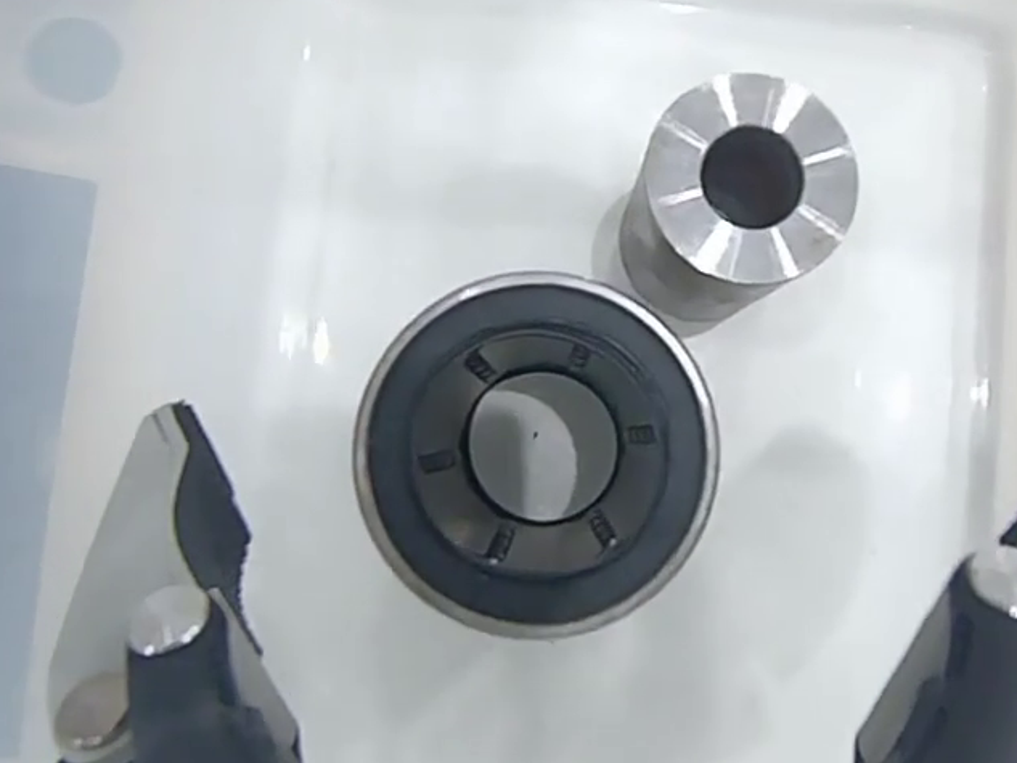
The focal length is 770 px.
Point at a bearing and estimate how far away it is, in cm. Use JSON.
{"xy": [407, 458], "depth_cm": 10.7}
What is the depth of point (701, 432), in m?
0.108
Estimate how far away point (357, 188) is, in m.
0.179
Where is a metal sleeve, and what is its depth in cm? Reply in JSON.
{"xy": [746, 196], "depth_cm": 13.6}
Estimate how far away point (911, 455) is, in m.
0.183
